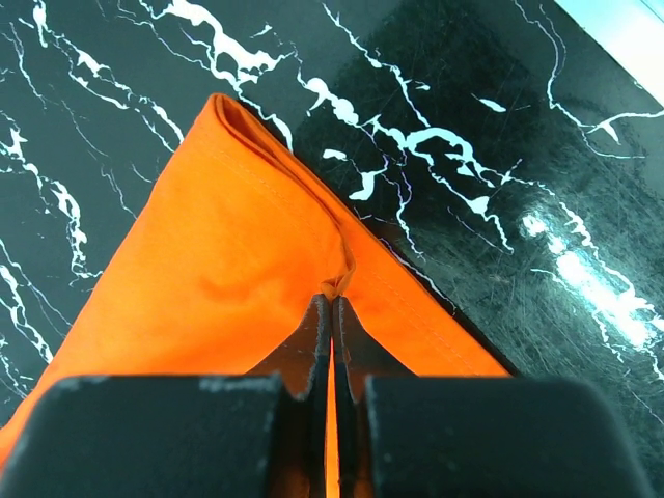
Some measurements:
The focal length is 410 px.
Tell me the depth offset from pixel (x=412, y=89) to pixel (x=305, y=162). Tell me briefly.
2.7 centimeters farther.
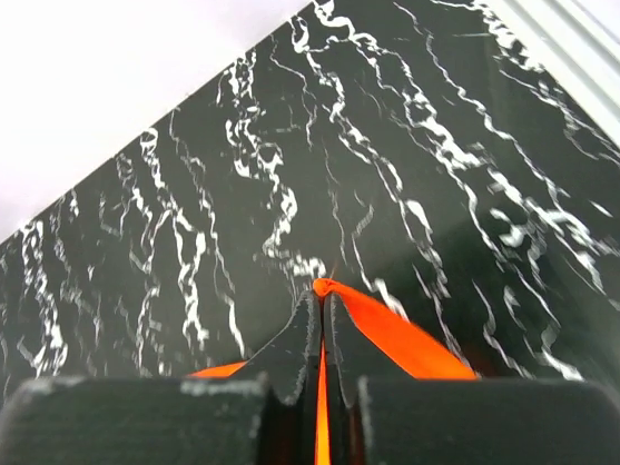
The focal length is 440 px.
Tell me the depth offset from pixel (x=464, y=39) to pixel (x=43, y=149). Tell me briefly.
12.3 centimeters farther.
